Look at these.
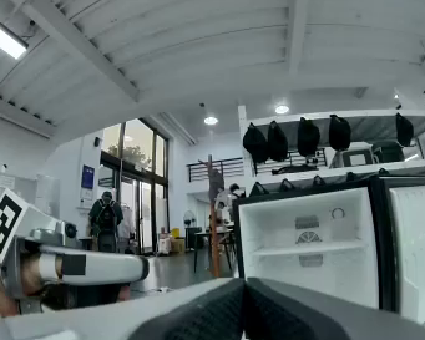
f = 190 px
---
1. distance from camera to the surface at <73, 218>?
3.08 metres
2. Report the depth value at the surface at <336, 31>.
1.42 metres
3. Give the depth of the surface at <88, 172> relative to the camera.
3.54 metres
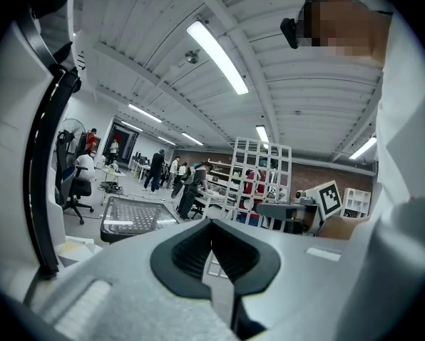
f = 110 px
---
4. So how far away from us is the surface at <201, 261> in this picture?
0.09 metres
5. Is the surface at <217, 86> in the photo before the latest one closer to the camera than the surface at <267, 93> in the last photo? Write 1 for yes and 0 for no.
0
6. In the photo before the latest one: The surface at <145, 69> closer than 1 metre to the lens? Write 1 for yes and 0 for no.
0
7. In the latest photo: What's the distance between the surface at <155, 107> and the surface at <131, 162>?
2.60 metres
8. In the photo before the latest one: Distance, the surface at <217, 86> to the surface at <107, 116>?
1.63 metres
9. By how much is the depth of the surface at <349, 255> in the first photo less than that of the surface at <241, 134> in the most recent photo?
3.17 metres
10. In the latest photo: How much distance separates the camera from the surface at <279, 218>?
0.19 metres
